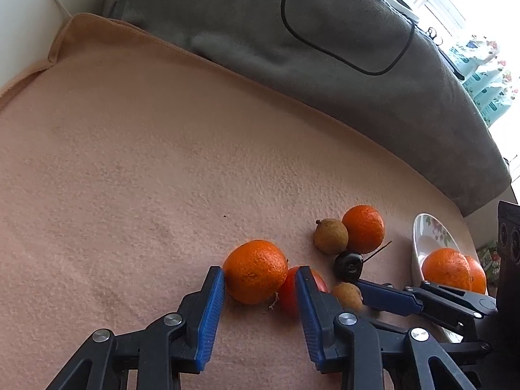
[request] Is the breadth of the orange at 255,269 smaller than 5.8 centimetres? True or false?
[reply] true
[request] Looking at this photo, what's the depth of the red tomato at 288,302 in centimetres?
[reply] 13.1 centimetres
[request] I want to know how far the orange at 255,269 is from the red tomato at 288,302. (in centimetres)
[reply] 3.3 centimetres
